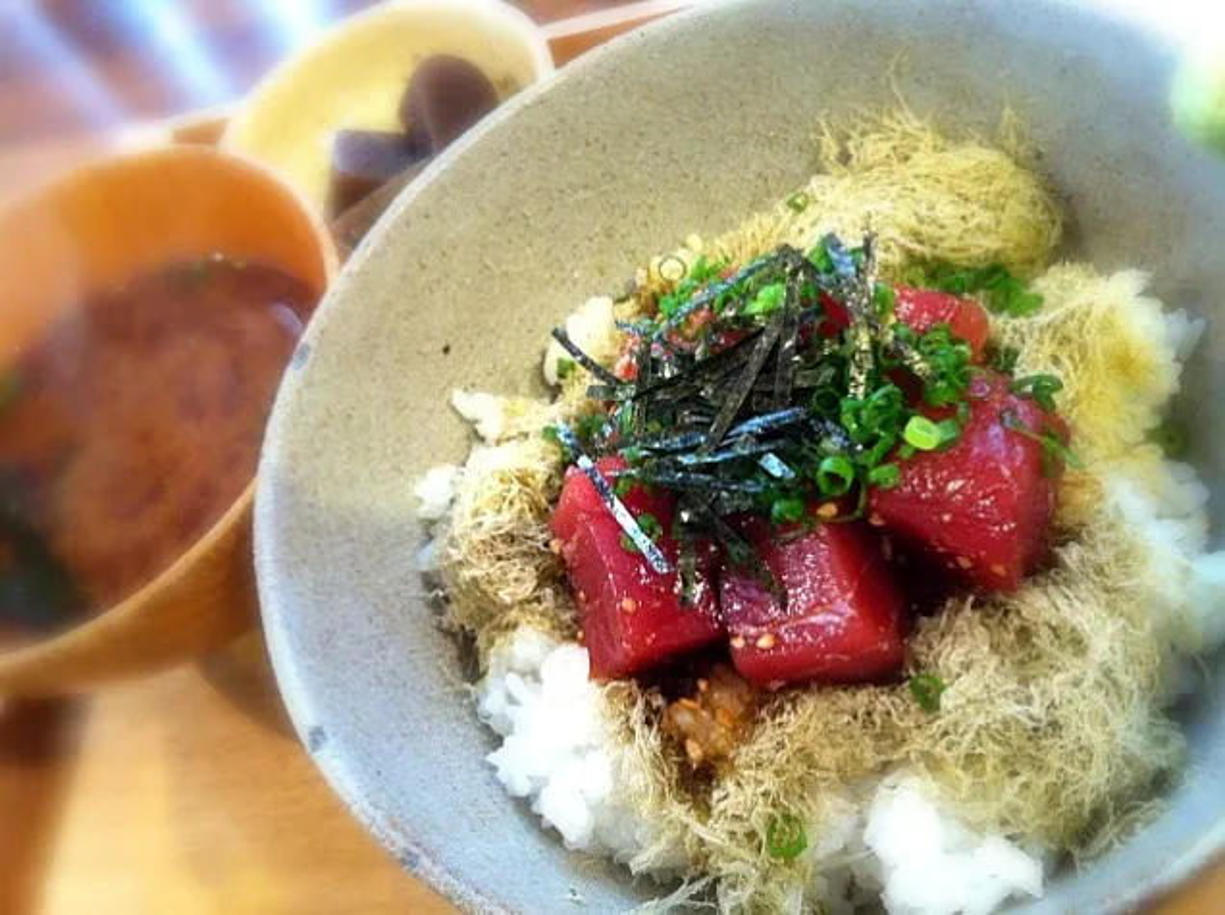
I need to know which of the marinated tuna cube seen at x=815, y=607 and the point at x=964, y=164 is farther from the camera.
When the marinated tuna cube seen at x=815, y=607 and the point at x=964, y=164 are compared by camera distance, the farther is the point at x=964, y=164.
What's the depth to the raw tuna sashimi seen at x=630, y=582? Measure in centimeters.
The distance between the lens and the raw tuna sashimi seen at x=630, y=582 is 22.8 cm.
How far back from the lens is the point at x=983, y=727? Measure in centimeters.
The z-distance from the camera to the point at x=983, y=727 is 21.6 cm.
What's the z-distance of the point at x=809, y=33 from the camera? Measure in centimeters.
The point at x=809, y=33 has a depth from the camera of 26.7 cm.
